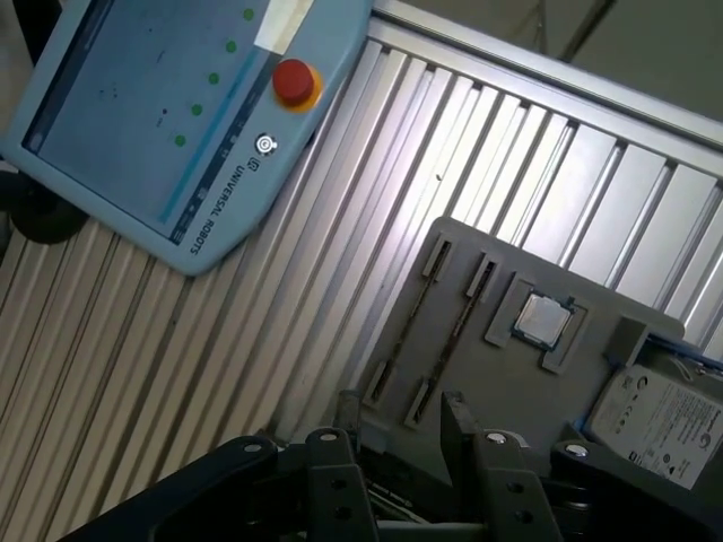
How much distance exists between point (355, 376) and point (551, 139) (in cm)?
24.4

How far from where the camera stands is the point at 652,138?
0.33m

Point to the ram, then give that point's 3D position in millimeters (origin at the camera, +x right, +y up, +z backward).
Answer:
(452,334), at (70, -45, -348)

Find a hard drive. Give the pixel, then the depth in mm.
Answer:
[668,411], 261 mm

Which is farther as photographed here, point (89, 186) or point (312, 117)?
point (89, 186)

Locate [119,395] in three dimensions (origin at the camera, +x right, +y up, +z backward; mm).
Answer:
(-221, -108, -402)

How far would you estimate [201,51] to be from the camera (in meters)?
0.34

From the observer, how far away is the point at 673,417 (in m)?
0.25

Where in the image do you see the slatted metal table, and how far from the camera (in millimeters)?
(282, 306), 374 millimeters

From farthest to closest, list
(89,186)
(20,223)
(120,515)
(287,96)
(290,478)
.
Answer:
(20,223), (89,186), (287,96), (290,478), (120,515)

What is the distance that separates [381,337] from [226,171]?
0.18 meters

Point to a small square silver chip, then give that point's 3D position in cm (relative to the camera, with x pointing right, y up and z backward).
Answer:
(542, 318), at (13.4, -3.2, -33.2)

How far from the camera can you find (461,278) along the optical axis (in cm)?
34.6

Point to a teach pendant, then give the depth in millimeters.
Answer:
(171, 112), 348 millimeters

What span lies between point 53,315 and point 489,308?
0.38 metres

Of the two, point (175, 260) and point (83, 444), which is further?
point (83, 444)

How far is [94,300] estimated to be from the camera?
15.74 inches

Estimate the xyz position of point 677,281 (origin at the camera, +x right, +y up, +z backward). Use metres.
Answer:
(0.240, -0.004, -0.337)

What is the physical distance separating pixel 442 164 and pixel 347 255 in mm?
105

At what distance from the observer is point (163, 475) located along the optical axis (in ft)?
1.30

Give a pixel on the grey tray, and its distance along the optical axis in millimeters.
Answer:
(532, 390), 346 millimeters

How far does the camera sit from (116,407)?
40.3cm

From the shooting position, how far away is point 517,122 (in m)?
0.35
